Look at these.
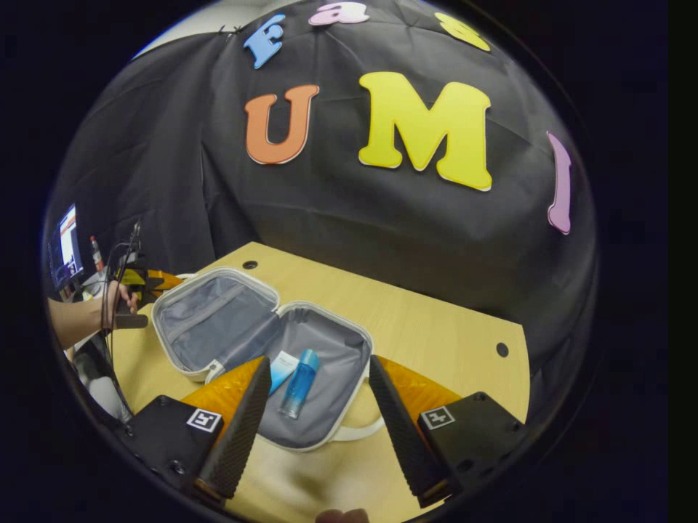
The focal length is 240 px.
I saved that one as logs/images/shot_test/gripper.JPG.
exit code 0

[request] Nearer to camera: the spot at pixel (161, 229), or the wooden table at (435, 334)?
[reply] the wooden table at (435, 334)
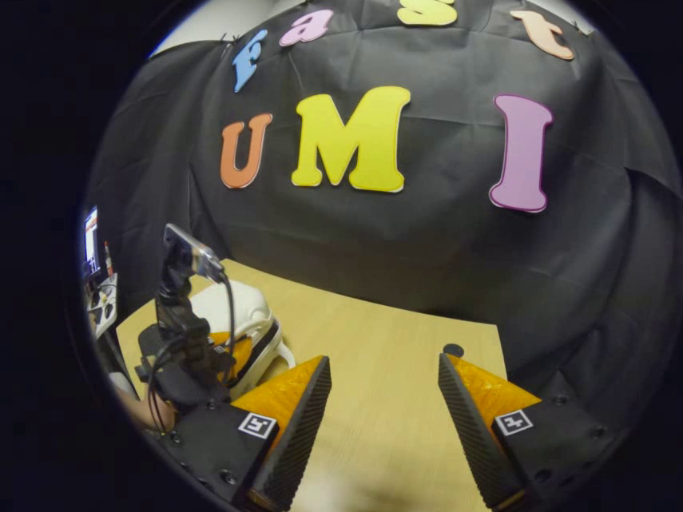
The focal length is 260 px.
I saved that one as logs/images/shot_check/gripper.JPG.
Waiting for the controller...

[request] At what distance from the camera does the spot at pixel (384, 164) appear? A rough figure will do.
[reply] 65 cm
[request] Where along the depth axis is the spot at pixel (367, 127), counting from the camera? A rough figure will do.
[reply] 63 cm
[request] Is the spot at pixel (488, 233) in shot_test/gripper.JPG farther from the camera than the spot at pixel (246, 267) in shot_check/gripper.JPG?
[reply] no
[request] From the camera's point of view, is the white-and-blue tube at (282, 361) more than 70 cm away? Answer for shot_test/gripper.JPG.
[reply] no
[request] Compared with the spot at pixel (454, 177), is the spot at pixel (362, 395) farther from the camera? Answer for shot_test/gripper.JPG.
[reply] no
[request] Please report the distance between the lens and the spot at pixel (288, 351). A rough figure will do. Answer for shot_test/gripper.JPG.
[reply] 41 cm
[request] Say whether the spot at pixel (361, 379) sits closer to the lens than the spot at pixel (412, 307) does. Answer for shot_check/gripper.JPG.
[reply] yes
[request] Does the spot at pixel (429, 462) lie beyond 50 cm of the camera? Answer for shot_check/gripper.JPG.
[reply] no
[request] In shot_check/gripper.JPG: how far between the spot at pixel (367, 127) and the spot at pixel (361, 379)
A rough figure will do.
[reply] 71 cm
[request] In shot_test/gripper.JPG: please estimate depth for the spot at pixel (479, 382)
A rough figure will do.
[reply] 40 cm
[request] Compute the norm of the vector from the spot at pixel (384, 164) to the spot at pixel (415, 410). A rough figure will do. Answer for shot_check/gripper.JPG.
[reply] 66 cm
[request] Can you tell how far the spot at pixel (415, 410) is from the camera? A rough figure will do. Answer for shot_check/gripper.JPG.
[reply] 40 cm
